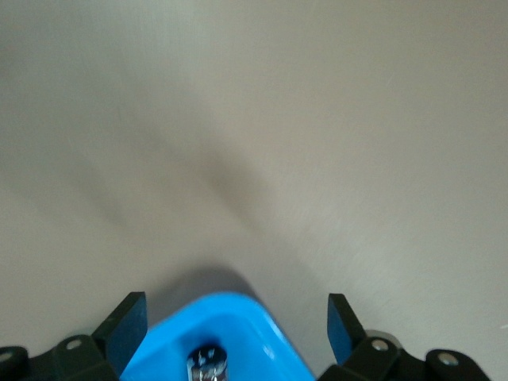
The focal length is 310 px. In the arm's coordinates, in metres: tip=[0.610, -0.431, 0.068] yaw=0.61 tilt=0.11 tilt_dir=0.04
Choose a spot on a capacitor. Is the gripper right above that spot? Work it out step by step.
Capacitor: at (205, 363)
Spot straight below the gripper: (234, 261)
Offset right in the image ≈ -0.023 m
Offset up in the image ≈ -0.064 m
Image right, in the arm's axes = (cos(yaw), sin(yaw)) = (cos(0.61), sin(0.61)) = (0.820, 0.573)
Image up, in the arm's axes = (-sin(yaw), cos(yaw)) = (-0.573, 0.820)
Move = offset right · image right + offset up · image up = -0.023 · (0.820, 0.573) + (-0.064) · (-0.573, 0.820) = (0.018, -0.066) m
New position = tip + move = (0.610, -0.431) + (0.018, -0.066) = (0.628, -0.497) m
Length of the move = √(0.018² + (-0.066)²) = 0.068 m
Lined up (within 0.02 m)? 0.068 ≥ 0.02, so no
